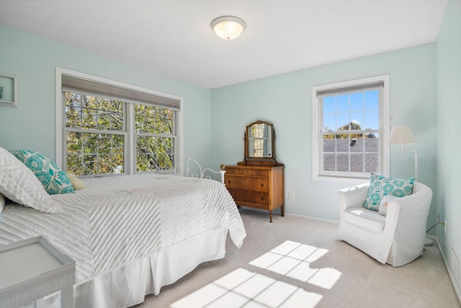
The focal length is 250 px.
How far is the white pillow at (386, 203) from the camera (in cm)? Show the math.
Endpoints: (392, 195), (379, 213)
Physical size ≈ 23.3 cm
Apparent size = √((392 - 379)² + (213 - 195)²) = 22 px
Distance = focal length · physical size / apparent size = 250 · 23.3 / 22 = 264.8 cm
